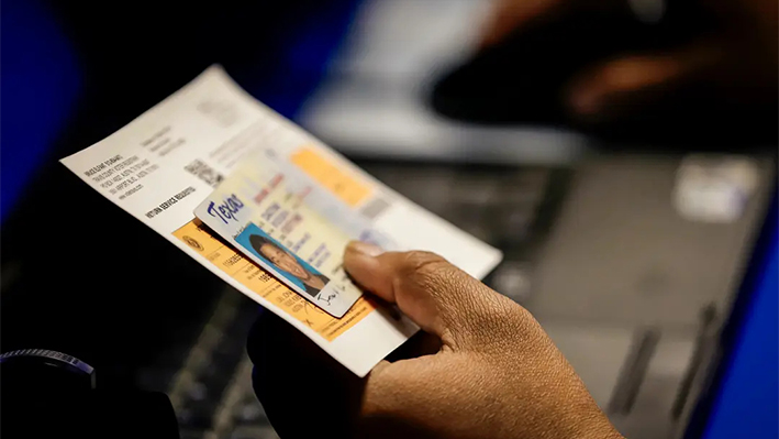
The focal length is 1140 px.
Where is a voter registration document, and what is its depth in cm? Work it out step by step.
Position in the image: (269, 211)
Edges: (121, 129), (480, 277)
Size in pixels = √((480 − 121)² + (277 − 129)²) = 388 px
Actual size ≈ 12.2 cm
Distance from the camera = focal length × actual size / size in pixels = 1140 × 12.2 / 388 = 35.8 cm
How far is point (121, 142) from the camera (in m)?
0.353
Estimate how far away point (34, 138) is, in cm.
37.4
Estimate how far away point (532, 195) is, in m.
0.454
